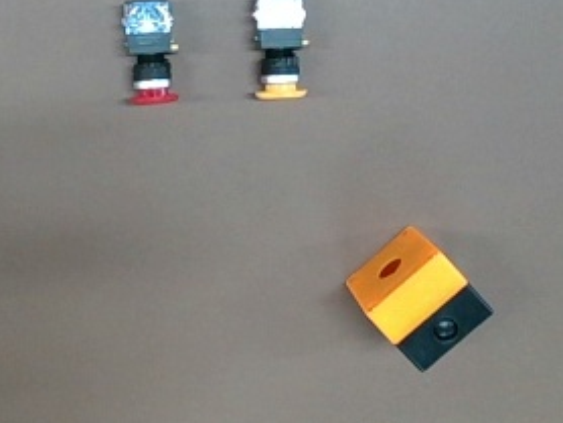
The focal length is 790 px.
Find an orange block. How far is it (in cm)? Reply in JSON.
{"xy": [410, 278], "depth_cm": 56.9}
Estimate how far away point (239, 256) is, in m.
0.638
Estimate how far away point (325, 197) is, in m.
0.630
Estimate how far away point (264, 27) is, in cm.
57.8
